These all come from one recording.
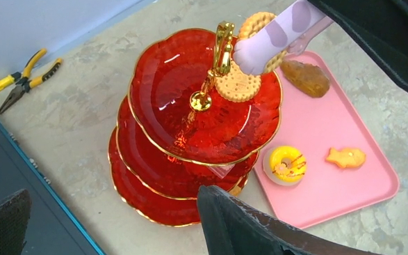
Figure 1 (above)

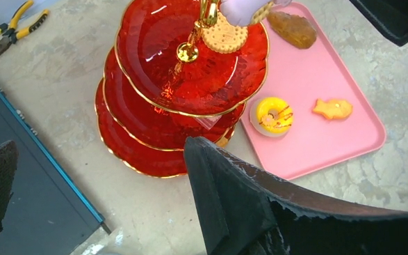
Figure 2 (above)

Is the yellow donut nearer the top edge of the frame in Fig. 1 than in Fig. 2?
no

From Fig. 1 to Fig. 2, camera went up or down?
down

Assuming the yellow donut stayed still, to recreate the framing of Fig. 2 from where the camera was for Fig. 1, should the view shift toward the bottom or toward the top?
toward the bottom

